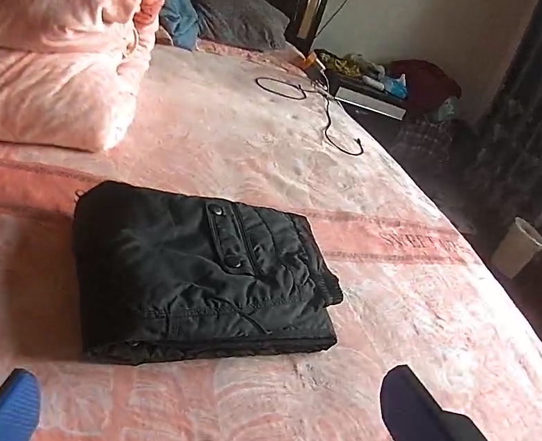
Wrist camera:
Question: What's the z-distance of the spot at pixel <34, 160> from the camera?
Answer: 63.1 cm

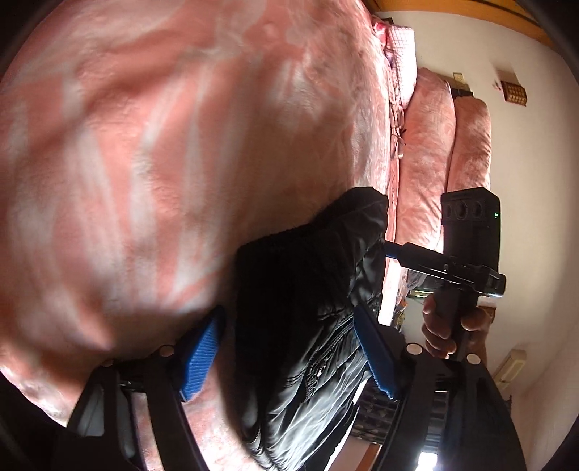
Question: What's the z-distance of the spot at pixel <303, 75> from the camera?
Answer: 11.2 cm

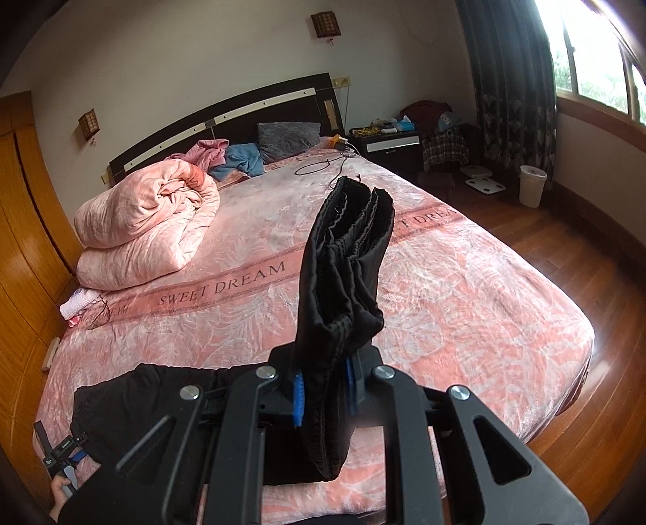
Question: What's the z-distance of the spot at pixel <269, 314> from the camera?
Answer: 50.2 cm

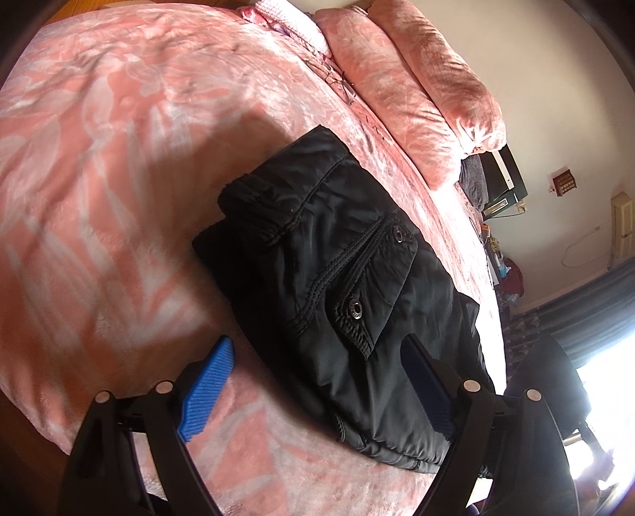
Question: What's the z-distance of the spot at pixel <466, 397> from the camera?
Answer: 6.2 cm

